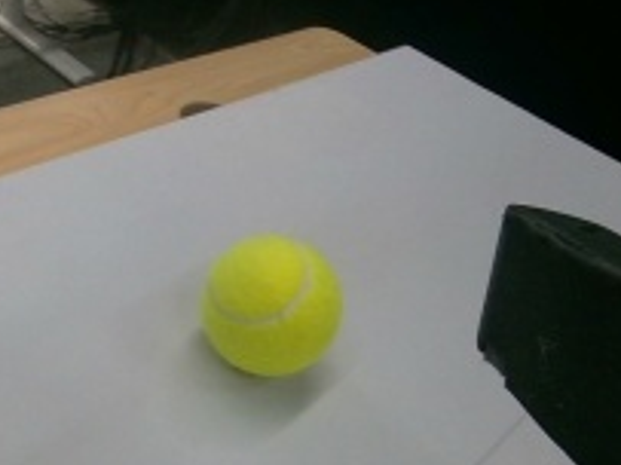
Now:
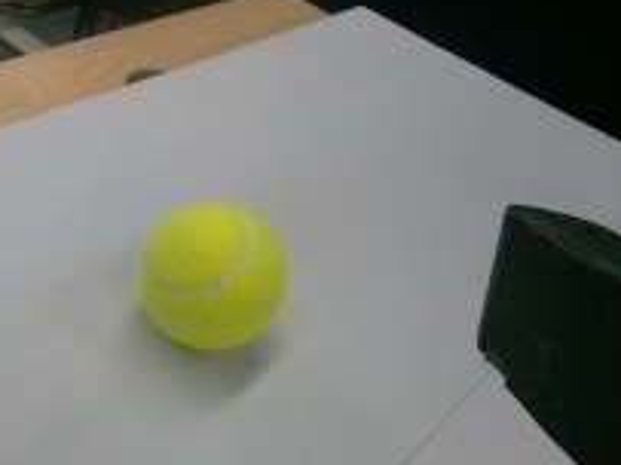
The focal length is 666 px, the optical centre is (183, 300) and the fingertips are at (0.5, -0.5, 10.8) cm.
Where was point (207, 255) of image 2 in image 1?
[271, 286]
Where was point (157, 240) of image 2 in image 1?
[222, 270]
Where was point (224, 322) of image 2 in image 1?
[283, 351]
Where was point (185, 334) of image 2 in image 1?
[243, 361]
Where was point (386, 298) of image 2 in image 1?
[434, 332]
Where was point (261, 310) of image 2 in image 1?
[318, 340]
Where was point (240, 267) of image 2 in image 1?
[301, 299]
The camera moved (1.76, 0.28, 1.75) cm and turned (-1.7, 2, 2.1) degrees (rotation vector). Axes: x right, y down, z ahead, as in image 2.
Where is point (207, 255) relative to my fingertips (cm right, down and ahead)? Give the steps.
Same point in image 1: (271, 286)
Lens distortion: small
Corrected for the turn = (271, 286) rotated by (1.7, -2, -2.1) degrees = (247, 264)
Shift in x = 247 - 207 = 40 px
Pixels from centre = 247 - 183 = 64 px
Depth = (focal length * move right - pixels from centre * move ahead) / shift = (666 * 1.76 - 64 * 1.75) / 40 = (1172.16 - 112) / 40 = 1060.16 / 40 = 26.5 cm
Right of the camera = (x - centre x) * depth / focal length = (207 - 183) * 26.5 / 666 = 1.0 cm
Down from the camera = (y - centre y) * depth / focal length = (255 - 300) * 26.5 / 666 = -1.8 cm
From the fingertips = (right, down, depth) - fingertips = (1.0, -1.8, 26.5) - (0.5, -0.5, 10.8) = (0.5, -1.3, 15.7) cm
Between the fingers? no
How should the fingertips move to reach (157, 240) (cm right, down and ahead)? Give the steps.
Same point in image 1: (222, 270)
Lens distortion: small
Corrected for the turn = (222, 270) rotated by (1.7, -2, -2.1) degrees = (197, 249)
Shift in x = 197 - 157 = 40 px
Pixels from centre = 197 - 183 = 14 px
Depth = (focal length * move right - pixels from centre * move ahead) / shift = (666 * 1.76 - 14 * 1.75) / 40 = (1172.16 - 24.5) / 40 = 1147.66 / 40 = 28.7 cm
Right of the camera = (x - centre x) * depth / focal length = (157 - 183) * 28.7 / 666 = -1.1 cm
Down from the camera = (y - centre y) * depth / focal length = (240 - 300) * 28.7 / 666 = -2.6 cm
From the fingertips = (right, down, depth) - fingertips = (-1.1, -2.6, 28.7) - (0.5, -0.5, 10.8) = (-1.6, -2.1, 17.9) cm
Between the fingers? no
